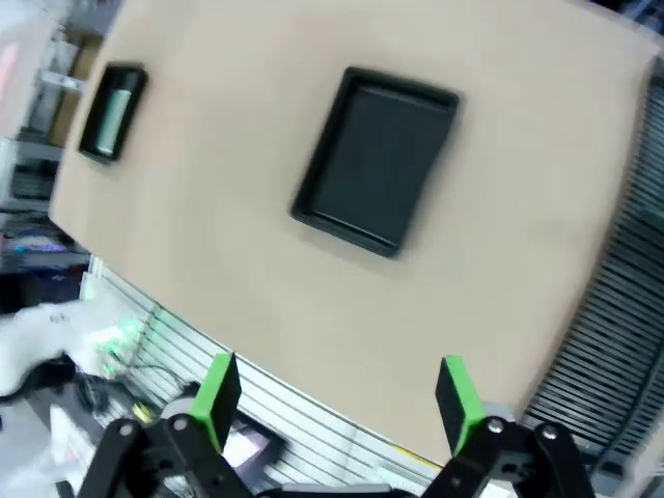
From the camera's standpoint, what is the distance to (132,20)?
571 millimetres

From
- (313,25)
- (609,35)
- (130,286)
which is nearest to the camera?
(609,35)

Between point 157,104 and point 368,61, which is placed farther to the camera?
point 157,104

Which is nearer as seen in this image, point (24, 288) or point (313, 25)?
point (313, 25)

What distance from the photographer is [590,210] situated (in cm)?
32.9

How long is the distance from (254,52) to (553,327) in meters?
0.523

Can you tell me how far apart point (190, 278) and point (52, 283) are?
2.126 m

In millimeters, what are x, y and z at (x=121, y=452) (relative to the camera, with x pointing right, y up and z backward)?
(-55, -51, -77)

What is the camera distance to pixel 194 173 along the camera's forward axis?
50.5cm

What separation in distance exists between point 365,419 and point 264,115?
1.348ft

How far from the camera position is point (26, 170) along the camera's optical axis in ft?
5.388

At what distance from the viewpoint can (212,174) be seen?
49.4 centimetres

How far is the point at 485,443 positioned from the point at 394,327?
331mm

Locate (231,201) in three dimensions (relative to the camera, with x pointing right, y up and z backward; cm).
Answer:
(-13.5, 7.7, -48.3)

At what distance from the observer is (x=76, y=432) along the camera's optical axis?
81.9 centimetres

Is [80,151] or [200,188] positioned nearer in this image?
[200,188]

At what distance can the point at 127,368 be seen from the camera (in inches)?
28.88

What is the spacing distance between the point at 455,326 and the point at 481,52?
0.317 meters

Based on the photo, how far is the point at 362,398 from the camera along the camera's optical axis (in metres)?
0.428

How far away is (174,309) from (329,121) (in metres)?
0.352

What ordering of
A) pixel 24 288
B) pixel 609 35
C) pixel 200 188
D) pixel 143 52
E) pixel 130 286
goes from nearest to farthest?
pixel 609 35
pixel 200 188
pixel 143 52
pixel 130 286
pixel 24 288

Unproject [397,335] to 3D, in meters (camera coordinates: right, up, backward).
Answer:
(0.075, -0.087, -0.412)

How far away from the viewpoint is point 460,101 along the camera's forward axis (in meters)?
0.348
